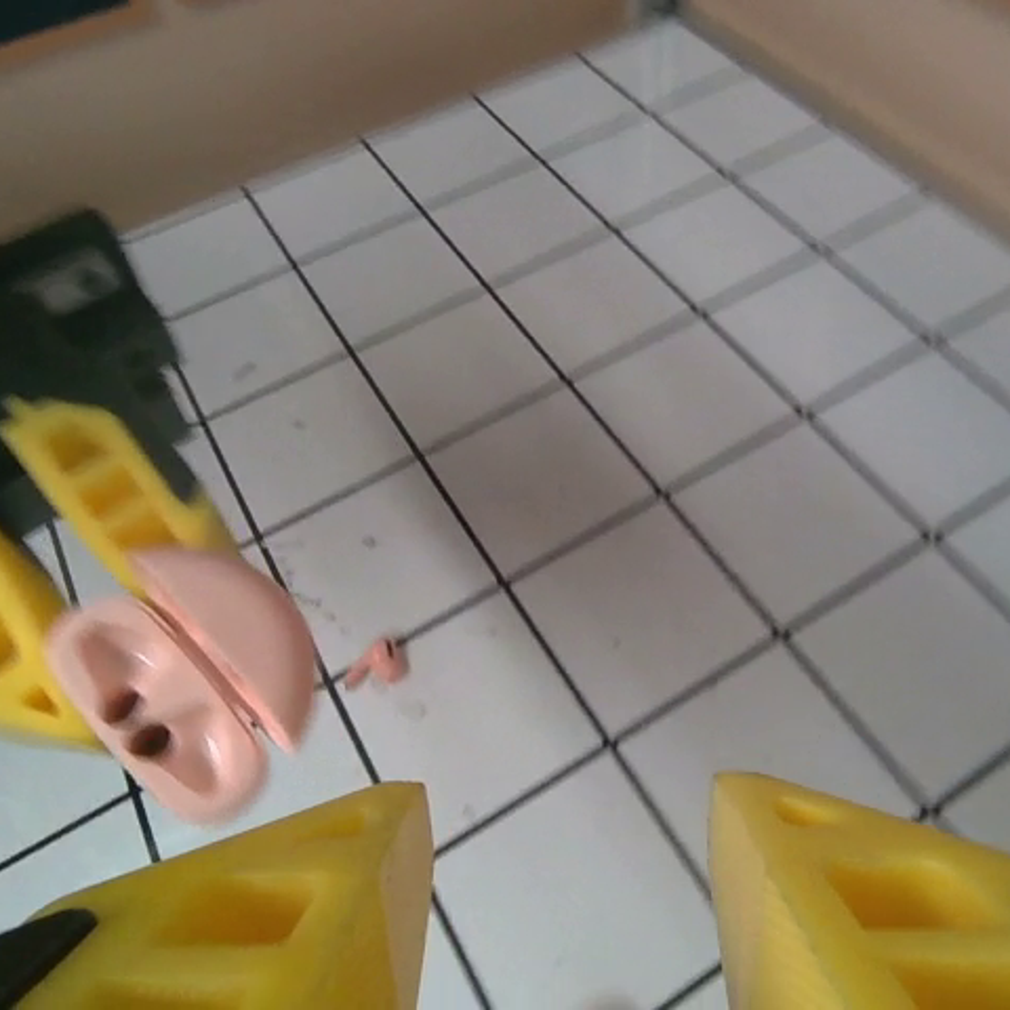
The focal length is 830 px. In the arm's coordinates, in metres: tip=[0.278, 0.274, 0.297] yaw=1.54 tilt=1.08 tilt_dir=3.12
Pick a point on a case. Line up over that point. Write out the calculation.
Case: at (171, 684)
Going straight down, the gripper lands: below the image
Gap right in the image ≈ -0.074 m
Gap up in the image ≈ 0.039 m
Image right, in the arm's axes = (cos(yaw), sin(yaw)) = (cos(1.54), sin(1.54)) = (0.031, 1.000)
Image up, in the arm's axes = (-sin(yaw), cos(yaw)) = (-1.000, 0.031)
Move = gap right × image right + gap up × image up = -0.074 × (0.031, 1.000) + 0.039 × (-1.000, 0.031) = (-0.041, -0.073) m
Goal = tip + move = (0.278, 0.274) + (-0.041, -0.073) = (0.237, 0.201) m
Distance to move = √((-0.041)² + (-0.073)²) = 0.084 m
Lined up before moving (within 0.02 m)? 0.084 ≥ 0.02, so no
